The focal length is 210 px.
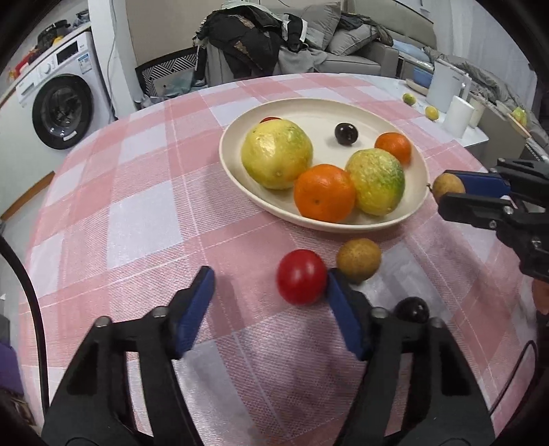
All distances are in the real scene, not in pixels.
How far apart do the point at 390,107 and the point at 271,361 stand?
0.482 meters

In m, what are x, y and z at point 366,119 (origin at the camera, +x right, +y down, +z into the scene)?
(0.139, -0.138, 0.255)

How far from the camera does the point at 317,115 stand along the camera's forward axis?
279 mm

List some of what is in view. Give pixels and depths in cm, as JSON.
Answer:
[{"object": "red tomato", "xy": [301, 277], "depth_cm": 11.6}, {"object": "checked tablecloth", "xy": [144, 212], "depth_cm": 19.1}]

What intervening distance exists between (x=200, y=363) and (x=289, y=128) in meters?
0.187

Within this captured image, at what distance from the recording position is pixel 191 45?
4.654 feet

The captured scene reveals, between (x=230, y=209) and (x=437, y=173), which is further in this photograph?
(x=437, y=173)

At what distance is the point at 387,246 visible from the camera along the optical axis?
6.39 inches

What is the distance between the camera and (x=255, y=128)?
16.7 centimetres

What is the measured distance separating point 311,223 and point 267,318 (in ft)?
0.237

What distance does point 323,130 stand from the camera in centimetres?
26.1

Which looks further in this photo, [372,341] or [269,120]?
[269,120]

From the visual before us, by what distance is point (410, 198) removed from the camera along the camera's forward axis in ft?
0.579

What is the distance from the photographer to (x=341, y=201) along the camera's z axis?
14.4 centimetres

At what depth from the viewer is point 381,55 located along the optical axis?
1.253 m

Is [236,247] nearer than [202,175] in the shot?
Yes

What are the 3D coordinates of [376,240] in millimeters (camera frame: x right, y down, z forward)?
(93, 21, 167)

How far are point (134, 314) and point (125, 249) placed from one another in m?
0.064
